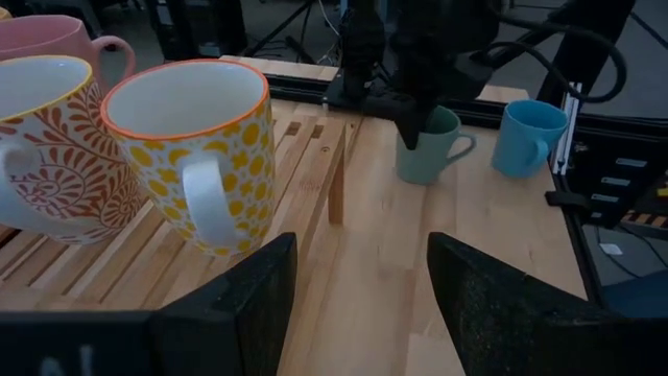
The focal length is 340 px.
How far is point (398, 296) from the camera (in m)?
0.391
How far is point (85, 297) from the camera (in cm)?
21.3
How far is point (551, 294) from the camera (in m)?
0.065
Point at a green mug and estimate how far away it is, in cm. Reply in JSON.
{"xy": [427, 145], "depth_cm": 47.0}
